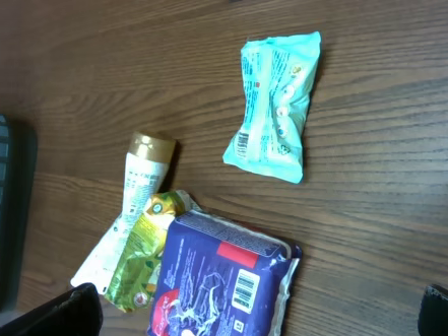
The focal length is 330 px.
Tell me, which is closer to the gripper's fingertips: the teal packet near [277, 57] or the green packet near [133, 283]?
The teal packet.
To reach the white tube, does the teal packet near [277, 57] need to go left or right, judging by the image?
Left.
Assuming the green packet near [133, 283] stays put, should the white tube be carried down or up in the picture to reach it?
Down.
